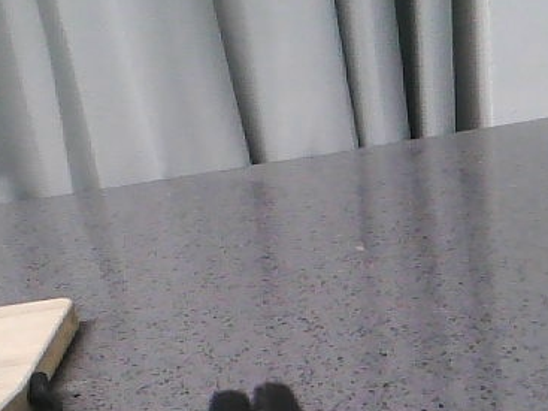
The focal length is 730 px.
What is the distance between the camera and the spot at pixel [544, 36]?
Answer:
28 in
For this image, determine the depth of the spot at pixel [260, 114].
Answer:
29 in
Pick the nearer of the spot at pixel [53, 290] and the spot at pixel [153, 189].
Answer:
The spot at pixel [53, 290]
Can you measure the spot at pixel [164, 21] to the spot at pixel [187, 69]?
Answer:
2 in
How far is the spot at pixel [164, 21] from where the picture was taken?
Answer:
27 in
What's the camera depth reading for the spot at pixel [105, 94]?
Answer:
29 in
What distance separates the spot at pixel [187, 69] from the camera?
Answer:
28 in
